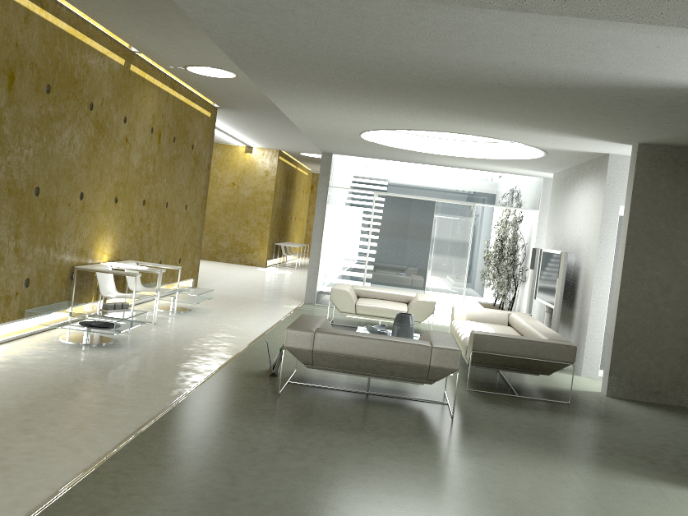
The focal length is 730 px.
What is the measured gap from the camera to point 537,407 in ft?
22.4

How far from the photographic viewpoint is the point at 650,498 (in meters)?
4.63

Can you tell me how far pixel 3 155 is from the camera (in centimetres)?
643

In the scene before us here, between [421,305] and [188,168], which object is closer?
[421,305]

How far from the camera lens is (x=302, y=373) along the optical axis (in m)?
7.11

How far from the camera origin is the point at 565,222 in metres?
10.6

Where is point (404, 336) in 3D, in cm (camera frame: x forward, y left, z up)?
(859, -71, -92)

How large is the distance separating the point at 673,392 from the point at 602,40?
4.90 metres

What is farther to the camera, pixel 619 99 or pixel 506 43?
pixel 619 99

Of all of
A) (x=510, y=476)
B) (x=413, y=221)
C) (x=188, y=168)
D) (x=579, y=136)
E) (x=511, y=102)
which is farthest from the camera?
(x=413, y=221)

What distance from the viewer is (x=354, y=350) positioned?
19.9ft

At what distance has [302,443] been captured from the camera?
16.1ft

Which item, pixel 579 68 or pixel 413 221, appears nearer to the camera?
pixel 579 68

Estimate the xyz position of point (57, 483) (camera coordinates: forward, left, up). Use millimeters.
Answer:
(3771, 1465, -1155)

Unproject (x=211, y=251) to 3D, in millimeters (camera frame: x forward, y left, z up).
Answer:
(20386, 3696, 198)

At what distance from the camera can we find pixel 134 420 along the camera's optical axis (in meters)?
4.99

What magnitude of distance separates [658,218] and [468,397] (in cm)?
284

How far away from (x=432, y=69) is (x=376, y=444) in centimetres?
273

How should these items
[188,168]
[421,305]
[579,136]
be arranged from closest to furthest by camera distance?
[579,136] → [421,305] → [188,168]

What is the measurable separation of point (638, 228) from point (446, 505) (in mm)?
4693

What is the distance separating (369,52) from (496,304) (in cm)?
1154

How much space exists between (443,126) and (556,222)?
386cm

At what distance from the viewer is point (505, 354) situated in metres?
7.18
